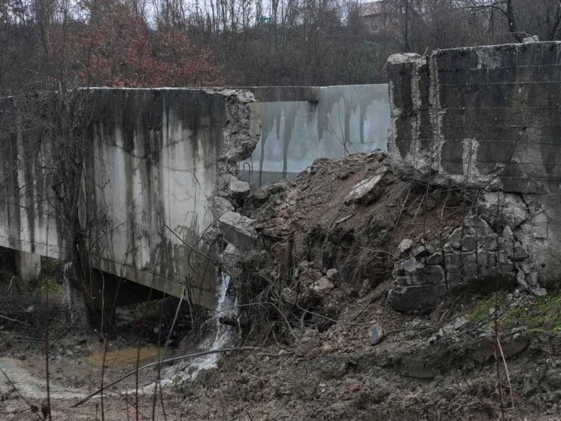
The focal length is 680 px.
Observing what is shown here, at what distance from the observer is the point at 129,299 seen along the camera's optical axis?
10.7 metres

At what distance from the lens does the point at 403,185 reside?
6516 millimetres

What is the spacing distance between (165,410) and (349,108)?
8.42 m

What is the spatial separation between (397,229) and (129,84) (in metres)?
10.7

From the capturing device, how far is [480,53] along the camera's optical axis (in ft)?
17.9

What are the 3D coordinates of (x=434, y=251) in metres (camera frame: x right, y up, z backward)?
(1.27, -0.34, -5.61)

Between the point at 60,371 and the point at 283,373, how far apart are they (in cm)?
388

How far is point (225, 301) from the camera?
7734mm

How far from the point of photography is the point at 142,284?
374 inches

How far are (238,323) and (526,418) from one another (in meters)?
3.44

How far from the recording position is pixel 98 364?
872 centimetres

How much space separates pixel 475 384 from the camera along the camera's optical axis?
446 cm

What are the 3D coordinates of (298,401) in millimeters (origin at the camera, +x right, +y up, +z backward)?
(134, -1456, -5184)

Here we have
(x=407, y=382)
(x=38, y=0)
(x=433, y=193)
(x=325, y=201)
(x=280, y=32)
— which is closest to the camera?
(x=407, y=382)

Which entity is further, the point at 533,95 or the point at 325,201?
the point at 325,201

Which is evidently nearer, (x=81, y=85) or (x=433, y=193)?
(x=433, y=193)

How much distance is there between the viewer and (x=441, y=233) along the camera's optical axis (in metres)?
5.73

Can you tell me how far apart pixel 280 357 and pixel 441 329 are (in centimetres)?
149

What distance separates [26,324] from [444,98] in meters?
6.95

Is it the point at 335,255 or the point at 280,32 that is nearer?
the point at 335,255

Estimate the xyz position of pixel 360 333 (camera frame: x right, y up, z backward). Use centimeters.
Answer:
(67, -102, -567)

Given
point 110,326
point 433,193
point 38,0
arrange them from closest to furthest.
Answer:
point 433,193
point 110,326
point 38,0

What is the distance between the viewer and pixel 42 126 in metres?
9.95
